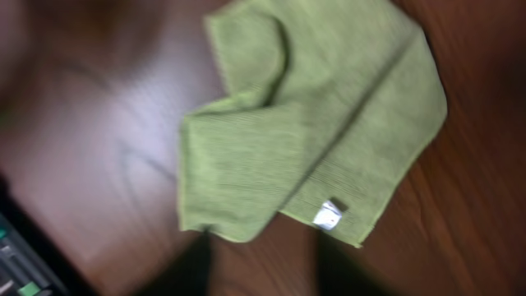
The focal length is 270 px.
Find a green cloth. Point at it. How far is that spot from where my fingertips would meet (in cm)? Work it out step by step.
Where the fingertips would meet: at (259, 244), depth ≈ 9.5 cm
Green cloth: at (325, 122), depth ≈ 26.0 cm
Ahead = object depth - fingertip depth = 26.0 - 9.5 = 16.5 cm
Right of the fingertips ≈ 6.4 cm
Down from the fingertips ≈ -5.9 cm
Distance = √(ahead² + right² + down²) = √(16.5² + 6.4² + (-5.9)²) = 18.7 cm
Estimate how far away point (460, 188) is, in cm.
26.1
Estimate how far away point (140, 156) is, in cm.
29.0
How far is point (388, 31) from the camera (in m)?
0.23
